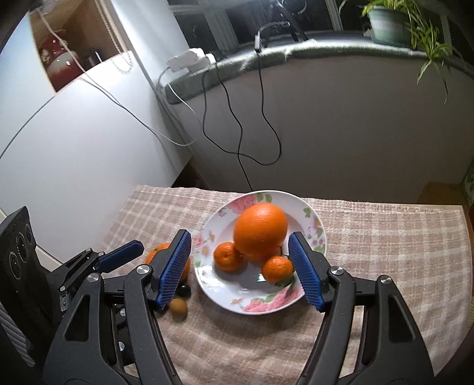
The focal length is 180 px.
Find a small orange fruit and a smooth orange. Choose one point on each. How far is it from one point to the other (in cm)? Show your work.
Small orange fruit: at (227, 258), depth ≈ 22.1 cm
Smooth orange: at (260, 227), depth ≈ 20.1 cm
Offset across the image ≈ 6.0 cm
Depth offset = 22.1 − 20.1 = 2.0 cm
Total distance = √(offset across the image² + depth offset²) = √(6.0² + 2.0²) = 6.3 cm
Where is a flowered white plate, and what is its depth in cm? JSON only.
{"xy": [242, 292], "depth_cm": 20.4}
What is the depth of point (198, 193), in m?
0.384
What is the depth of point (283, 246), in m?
0.231
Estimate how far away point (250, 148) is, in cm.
59.9
